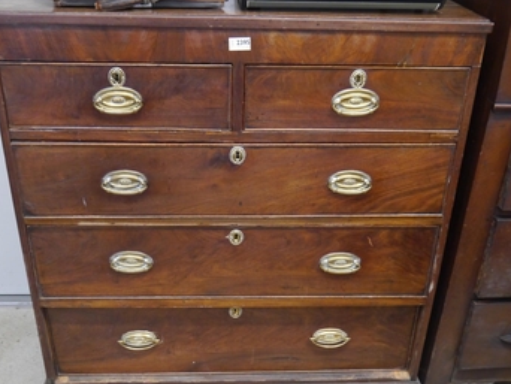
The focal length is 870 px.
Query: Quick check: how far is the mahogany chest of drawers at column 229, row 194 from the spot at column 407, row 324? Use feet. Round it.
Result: Around 2 ft.
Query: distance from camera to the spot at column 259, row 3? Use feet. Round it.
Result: About 6 ft.
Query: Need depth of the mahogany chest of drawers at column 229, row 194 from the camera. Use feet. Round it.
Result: Depth: 6 ft.
